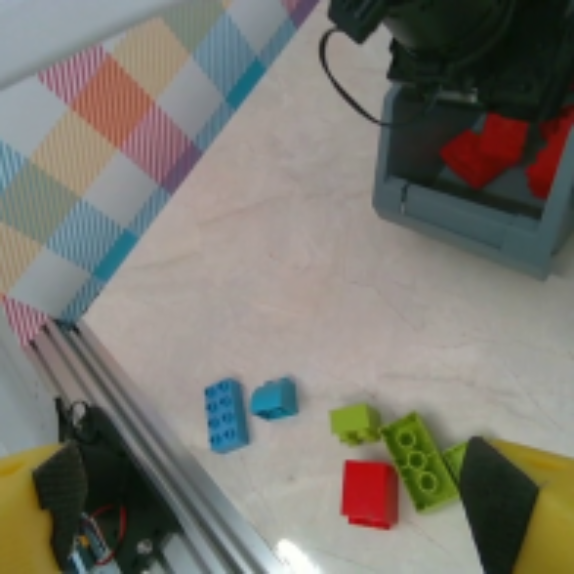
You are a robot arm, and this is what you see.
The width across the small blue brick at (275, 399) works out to 4.0 cm.
